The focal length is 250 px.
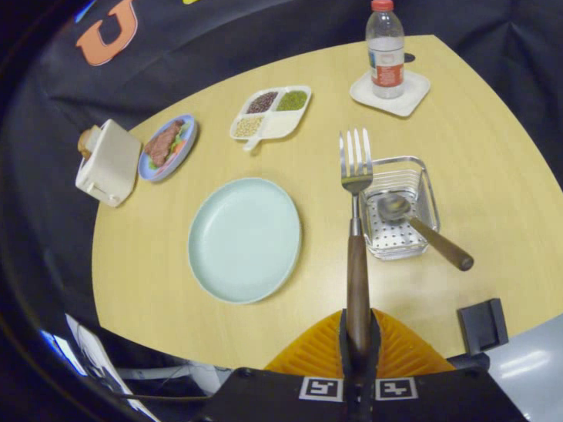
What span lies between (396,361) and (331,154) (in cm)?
36.6

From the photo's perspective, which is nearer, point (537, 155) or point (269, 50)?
point (537, 155)

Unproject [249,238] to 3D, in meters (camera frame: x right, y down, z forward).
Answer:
(-0.052, 0.047, 0.383)

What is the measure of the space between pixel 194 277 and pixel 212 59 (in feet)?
2.46

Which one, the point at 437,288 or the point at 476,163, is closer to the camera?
the point at 437,288

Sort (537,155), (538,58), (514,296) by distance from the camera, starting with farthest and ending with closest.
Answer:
(538,58) → (537,155) → (514,296)

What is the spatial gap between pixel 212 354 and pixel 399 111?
22.81 inches

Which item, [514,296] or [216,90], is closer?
[514,296]

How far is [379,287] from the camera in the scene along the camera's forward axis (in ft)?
0.92

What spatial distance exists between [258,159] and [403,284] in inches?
13.41

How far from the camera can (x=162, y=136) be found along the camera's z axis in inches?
22.47

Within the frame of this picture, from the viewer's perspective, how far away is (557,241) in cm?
17.6

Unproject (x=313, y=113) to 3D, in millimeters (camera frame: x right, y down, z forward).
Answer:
(52, -218, 452)

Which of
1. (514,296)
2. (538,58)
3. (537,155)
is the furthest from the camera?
(538,58)

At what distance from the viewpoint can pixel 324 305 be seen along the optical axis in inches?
11.87

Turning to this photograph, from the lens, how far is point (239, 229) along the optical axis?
39.7 centimetres

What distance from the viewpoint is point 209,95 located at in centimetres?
67.3

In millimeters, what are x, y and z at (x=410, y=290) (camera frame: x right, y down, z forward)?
(150, 116, 260)

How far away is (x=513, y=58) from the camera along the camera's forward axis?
40.4 cm

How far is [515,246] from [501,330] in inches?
5.31

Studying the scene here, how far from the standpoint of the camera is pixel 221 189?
16.41 inches

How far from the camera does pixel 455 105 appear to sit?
334mm
